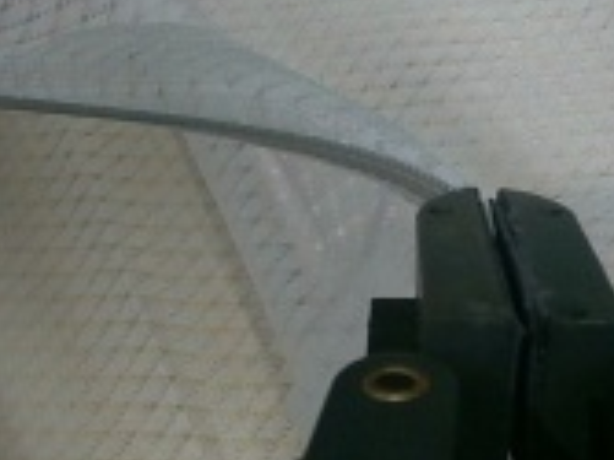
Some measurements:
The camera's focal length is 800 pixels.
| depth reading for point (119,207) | 20.4 cm. |
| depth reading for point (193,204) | 20.1 cm. |
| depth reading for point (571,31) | 19.3 cm. |
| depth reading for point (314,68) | 20.6 cm. |
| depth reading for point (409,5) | 20.7 cm. |
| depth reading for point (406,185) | 17.0 cm. |
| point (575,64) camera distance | 19.0 cm. |
